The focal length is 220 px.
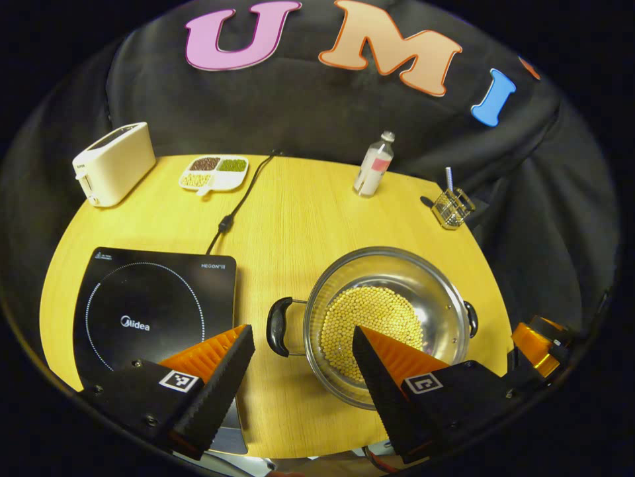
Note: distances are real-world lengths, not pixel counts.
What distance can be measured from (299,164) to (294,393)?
598 mm

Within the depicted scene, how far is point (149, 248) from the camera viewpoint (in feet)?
0.966

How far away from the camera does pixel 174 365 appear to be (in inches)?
2.85

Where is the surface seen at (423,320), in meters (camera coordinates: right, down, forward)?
(0.181, 0.156, 0.300)

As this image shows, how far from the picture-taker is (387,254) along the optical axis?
0.300m

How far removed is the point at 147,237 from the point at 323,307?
1.146 ft

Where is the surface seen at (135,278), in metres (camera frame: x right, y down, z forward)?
(-0.252, 0.062, 0.209)

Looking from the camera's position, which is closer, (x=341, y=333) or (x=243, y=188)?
(x=341, y=333)

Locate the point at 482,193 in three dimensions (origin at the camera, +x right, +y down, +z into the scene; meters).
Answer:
(0.605, -0.187, 0.584)

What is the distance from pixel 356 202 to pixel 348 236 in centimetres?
13.0

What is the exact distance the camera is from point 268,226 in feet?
1.303

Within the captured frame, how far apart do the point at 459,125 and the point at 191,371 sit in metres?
0.766

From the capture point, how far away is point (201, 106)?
37.9 cm

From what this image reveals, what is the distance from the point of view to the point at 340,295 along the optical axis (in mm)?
312

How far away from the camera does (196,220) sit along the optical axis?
1.197ft

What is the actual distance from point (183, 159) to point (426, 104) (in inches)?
28.08

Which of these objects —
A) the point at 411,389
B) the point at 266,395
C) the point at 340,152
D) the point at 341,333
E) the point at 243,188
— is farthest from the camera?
the point at 340,152

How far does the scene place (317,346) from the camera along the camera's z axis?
0.244 m

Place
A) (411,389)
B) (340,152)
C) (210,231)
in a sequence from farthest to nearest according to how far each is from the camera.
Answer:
1. (340,152)
2. (210,231)
3. (411,389)

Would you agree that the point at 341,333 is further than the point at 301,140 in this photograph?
No

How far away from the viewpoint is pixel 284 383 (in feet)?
0.719

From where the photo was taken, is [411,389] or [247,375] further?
[247,375]

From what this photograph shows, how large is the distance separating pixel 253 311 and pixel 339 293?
0.440 ft
